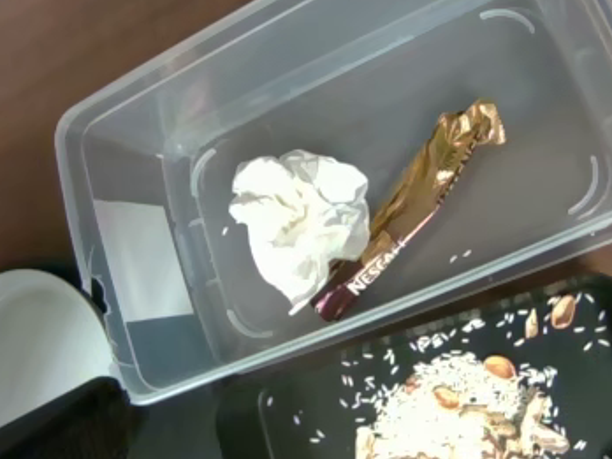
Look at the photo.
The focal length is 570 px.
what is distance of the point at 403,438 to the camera Roughly 14.5 in.
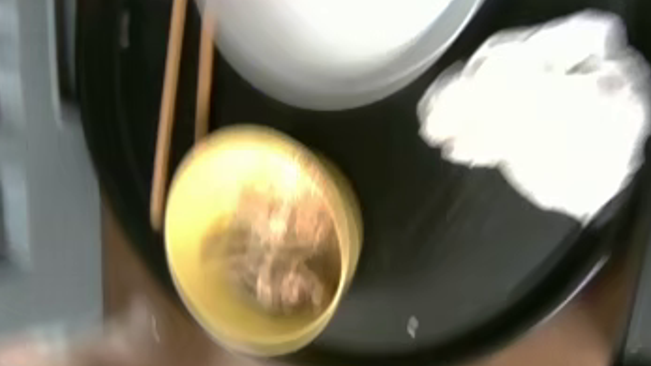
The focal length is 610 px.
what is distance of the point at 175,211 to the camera Roughly 14.5 in.
